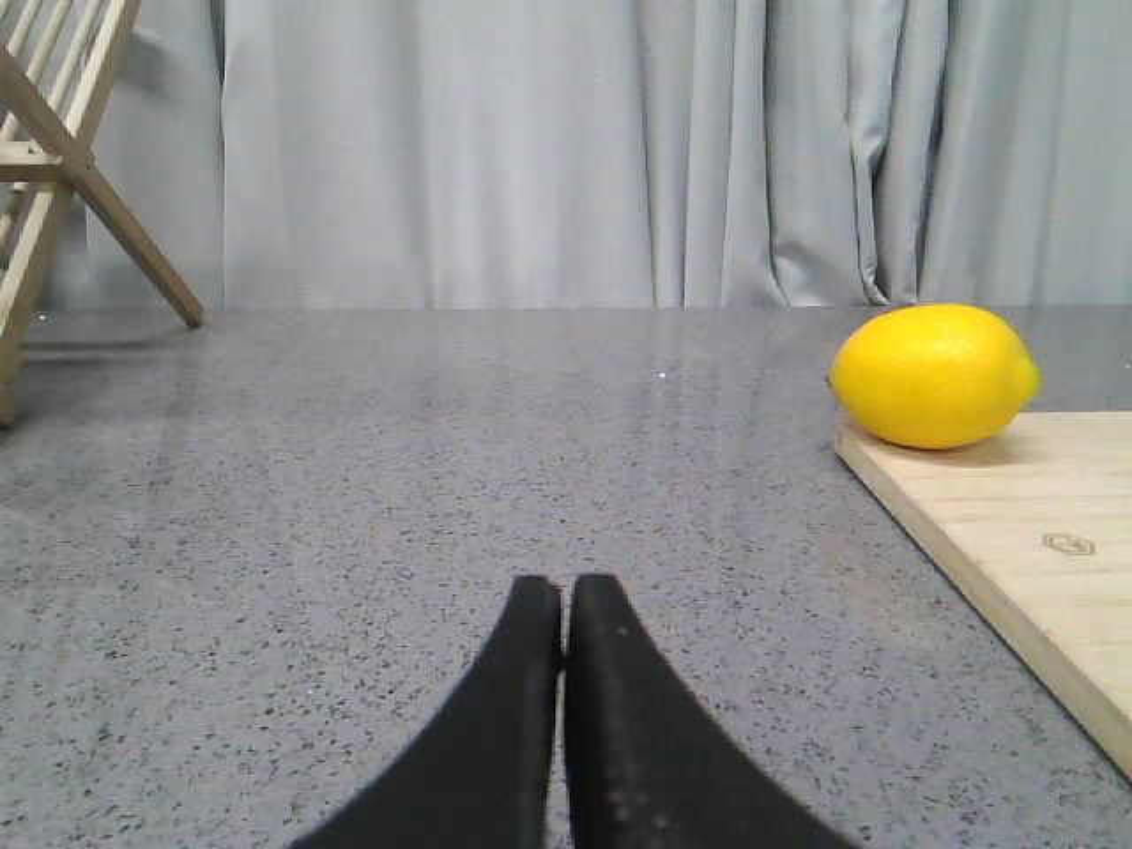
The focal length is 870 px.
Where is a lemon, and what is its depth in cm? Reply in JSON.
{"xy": [933, 375], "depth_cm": 38.0}
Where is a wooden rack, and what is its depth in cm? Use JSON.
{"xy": [57, 158], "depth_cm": 51.8}
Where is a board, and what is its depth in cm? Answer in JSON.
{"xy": [1019, 513], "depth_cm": 35.0}
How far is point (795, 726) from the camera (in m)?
0.26
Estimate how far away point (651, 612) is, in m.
0.32
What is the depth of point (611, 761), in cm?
7.5
